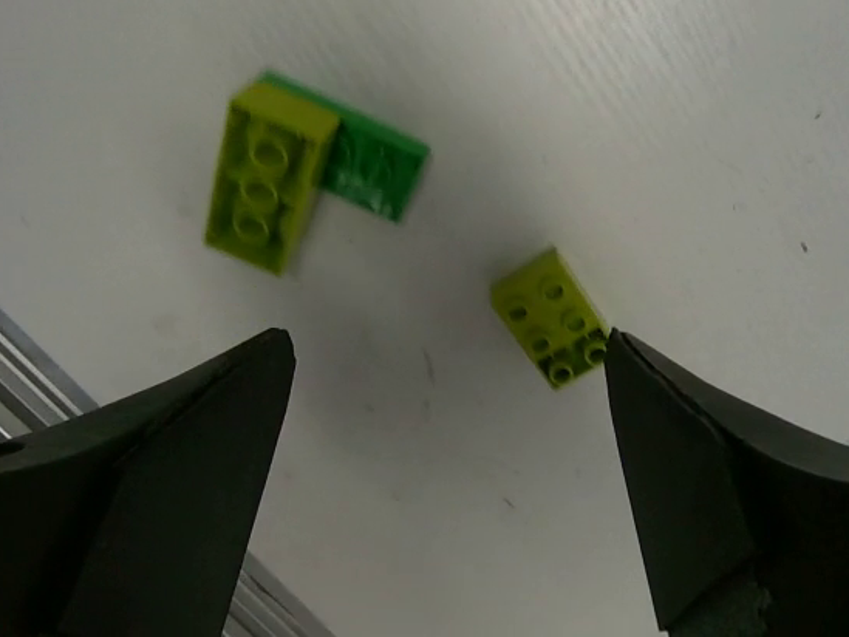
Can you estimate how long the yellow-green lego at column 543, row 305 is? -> Roughly 1.9 in
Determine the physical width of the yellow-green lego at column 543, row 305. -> Roughly 1.3 in
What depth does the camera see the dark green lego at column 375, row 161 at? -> Roughly 8.7 in
